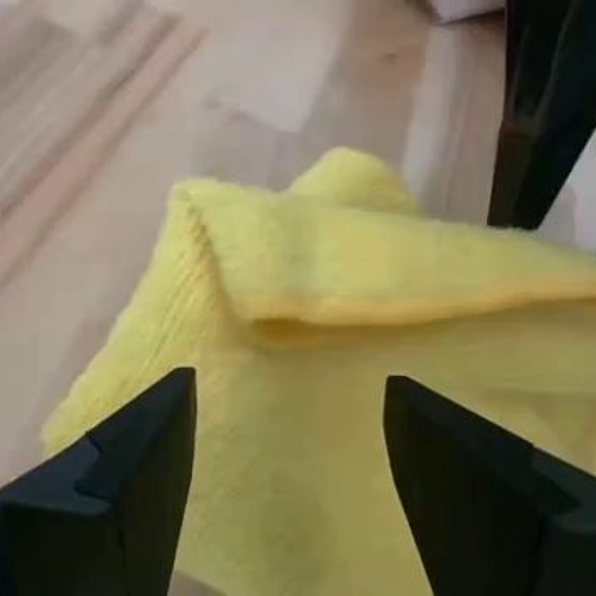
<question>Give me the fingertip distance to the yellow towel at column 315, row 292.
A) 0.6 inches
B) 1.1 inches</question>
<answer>B</answer>
